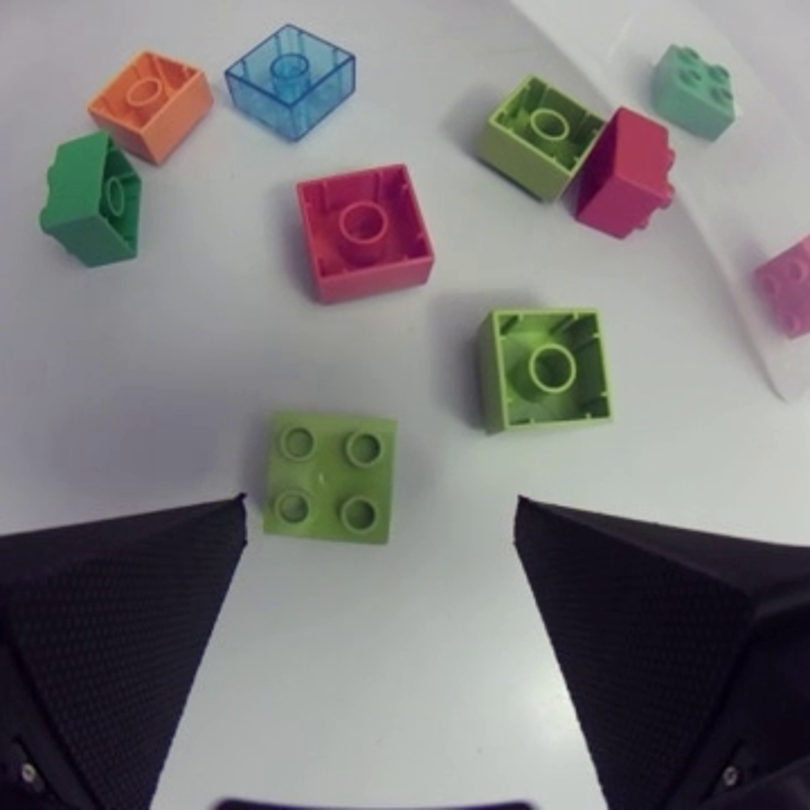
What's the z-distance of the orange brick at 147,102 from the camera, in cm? 13.9
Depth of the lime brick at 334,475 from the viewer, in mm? 125
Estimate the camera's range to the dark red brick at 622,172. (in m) 0.132
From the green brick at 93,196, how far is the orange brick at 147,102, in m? 0.043
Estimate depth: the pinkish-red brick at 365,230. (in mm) 142
